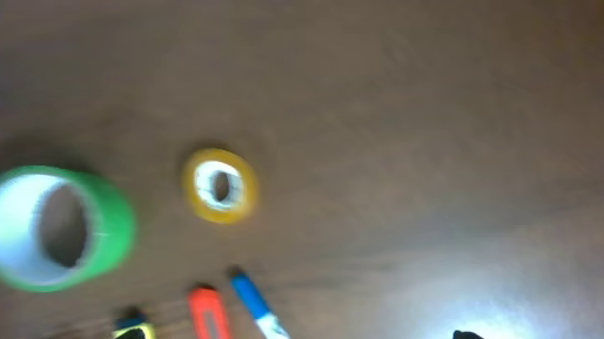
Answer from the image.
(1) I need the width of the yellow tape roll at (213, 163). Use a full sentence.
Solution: For the yellow tape roll at (213, 163), the width is 5.3 centimetres.
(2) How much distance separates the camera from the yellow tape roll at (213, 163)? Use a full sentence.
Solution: The yellow tape roll at (213, 163) lies at roughly 29.7 centimetres from the camera.
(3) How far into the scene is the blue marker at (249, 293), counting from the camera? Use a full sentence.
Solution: The distance between the lens and the blue marker at (249, 293) is 30.7 centimetres.
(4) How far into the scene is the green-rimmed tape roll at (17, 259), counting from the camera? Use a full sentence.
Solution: The camera sees the green-rimmed tape roll at (17, 259) at a depth of 28.2 centimetres.
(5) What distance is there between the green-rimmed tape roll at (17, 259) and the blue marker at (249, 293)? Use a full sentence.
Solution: The distance of the green-rimmed tape roll at (17, 259) from the blue marker at (249, 293) is about 17.5 centimetres.
